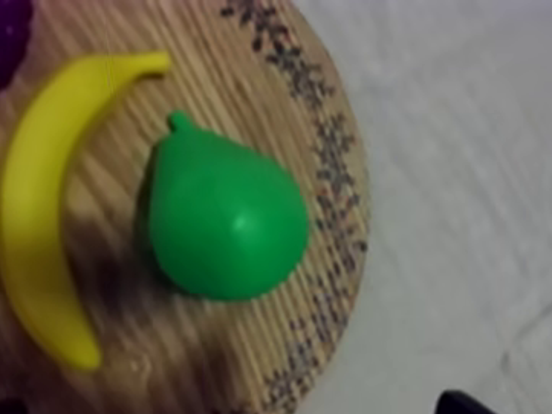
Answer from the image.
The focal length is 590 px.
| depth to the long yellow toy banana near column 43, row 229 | 0.244 m |
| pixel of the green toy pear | column 225, row 222 |
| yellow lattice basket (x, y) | No yellow lattice basket visible |
